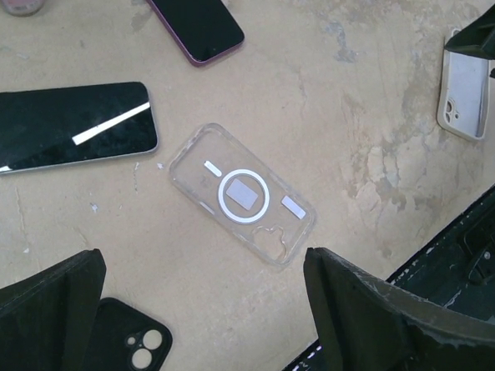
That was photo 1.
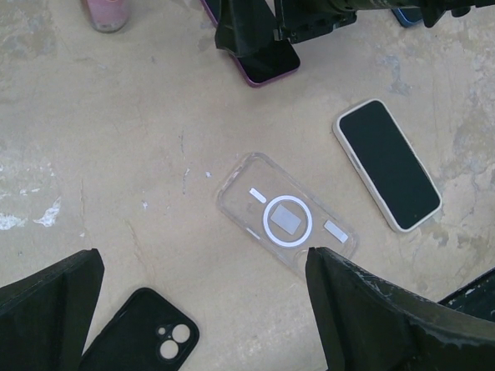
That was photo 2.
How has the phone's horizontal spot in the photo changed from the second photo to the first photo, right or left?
Left
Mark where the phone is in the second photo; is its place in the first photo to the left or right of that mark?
Left
